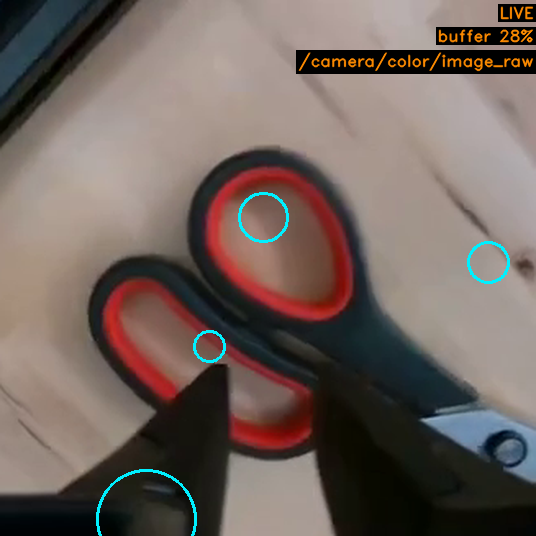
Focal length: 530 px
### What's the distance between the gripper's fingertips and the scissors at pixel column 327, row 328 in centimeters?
3.1

